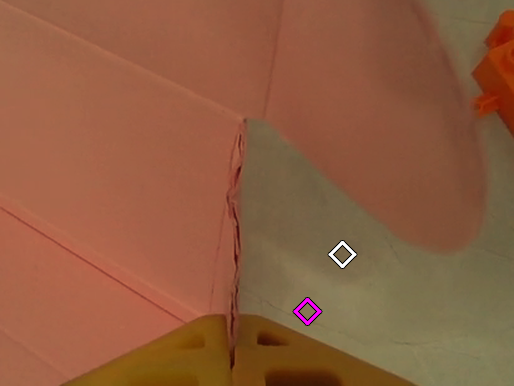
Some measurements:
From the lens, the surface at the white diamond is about 7.9 inches away.
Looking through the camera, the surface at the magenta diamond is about 7.8 inches away.
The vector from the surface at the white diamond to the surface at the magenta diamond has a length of 1.1 inches.
